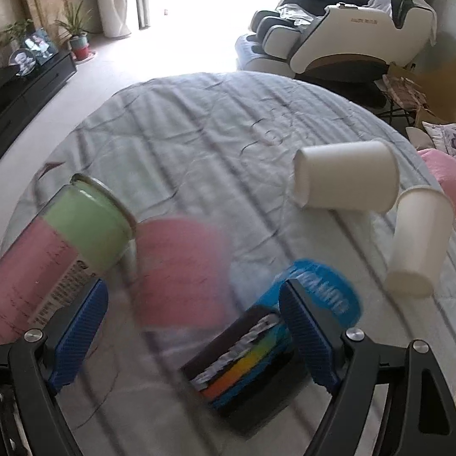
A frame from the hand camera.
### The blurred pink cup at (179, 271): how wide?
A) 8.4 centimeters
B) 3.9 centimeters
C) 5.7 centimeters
C)

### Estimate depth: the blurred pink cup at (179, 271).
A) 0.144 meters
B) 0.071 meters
A)

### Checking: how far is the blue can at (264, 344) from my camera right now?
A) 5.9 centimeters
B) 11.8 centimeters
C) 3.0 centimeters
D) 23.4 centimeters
B)

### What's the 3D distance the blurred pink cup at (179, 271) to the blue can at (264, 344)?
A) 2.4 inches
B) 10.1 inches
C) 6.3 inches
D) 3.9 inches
A)

